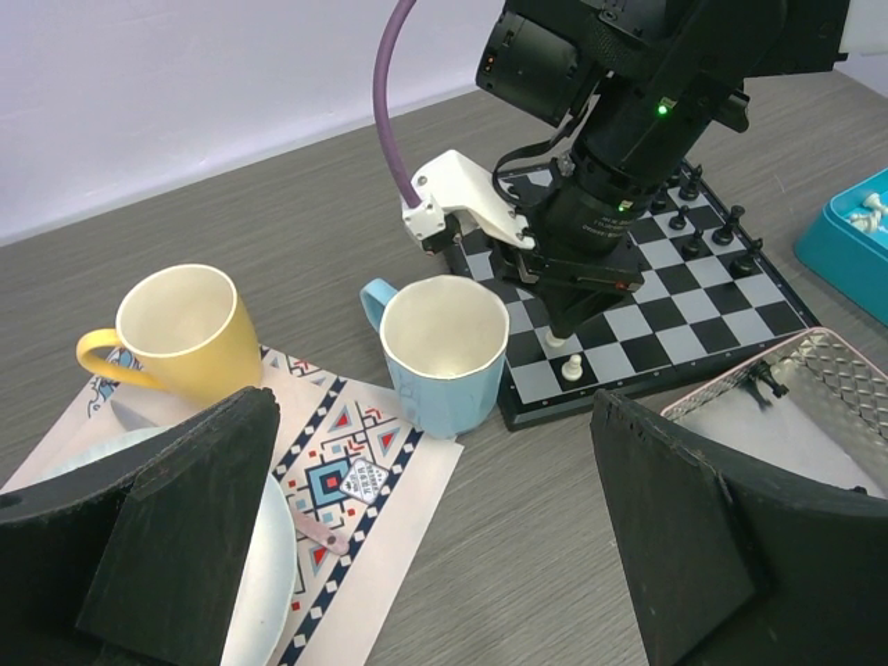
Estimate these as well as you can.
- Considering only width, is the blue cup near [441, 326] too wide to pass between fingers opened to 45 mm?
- Yes
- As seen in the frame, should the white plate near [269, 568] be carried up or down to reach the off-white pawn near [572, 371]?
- Up
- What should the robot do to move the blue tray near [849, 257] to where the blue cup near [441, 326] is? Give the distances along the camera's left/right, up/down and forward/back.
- Left 358 mm; down 62 mm; back 71 mm
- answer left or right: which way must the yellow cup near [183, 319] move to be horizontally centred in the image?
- Right
